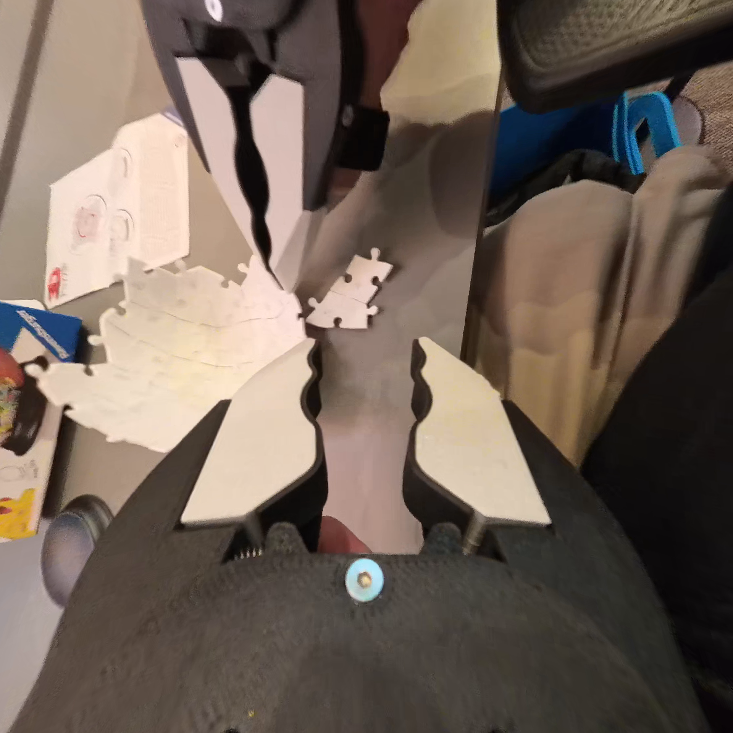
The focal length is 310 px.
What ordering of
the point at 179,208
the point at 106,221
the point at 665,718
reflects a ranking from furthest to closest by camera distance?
the point at 106,221 → the point at 179,208 → the point at 665,718

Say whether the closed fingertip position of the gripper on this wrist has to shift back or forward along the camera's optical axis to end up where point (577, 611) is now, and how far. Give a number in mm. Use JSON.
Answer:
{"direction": "back", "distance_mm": 94}

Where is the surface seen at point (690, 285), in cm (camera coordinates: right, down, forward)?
(14.6, -3.6, 13.9)

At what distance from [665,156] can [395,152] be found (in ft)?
0.50

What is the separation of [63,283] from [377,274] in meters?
0.34

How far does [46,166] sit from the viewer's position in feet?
1.17

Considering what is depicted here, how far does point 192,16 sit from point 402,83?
0.14 metres

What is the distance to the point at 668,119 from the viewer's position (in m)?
0.46

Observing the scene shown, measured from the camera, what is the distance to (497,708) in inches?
1.47

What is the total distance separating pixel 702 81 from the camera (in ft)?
2.36

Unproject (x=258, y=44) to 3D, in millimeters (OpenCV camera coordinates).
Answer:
(-35, -104, 99)

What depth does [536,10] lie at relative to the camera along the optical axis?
0.10m

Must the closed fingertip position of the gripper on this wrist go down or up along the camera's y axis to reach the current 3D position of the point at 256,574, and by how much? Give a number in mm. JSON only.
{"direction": "down", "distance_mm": 44}

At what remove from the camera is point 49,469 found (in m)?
0.27

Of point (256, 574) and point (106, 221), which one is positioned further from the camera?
point (106, 221)

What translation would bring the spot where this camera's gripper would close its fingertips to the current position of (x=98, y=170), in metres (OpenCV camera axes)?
(-0.274, -0.190, 0.171)

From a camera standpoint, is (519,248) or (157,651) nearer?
(157,651)

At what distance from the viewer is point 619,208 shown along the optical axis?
0.505ft

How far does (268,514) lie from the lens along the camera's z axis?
64 millimetres

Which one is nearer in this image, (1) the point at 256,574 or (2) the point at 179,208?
(1) the point at 256,574

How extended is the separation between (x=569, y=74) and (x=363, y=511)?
204 mm

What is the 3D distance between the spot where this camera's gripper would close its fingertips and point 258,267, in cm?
10.1

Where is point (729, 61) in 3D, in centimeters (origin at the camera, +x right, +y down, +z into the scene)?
(10.8, -9.1, 9.1)

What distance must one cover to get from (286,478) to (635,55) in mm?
154

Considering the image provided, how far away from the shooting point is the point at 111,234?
291mm

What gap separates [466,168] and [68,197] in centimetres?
41.2

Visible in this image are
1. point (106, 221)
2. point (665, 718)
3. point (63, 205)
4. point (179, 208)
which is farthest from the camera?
point (63, 205)
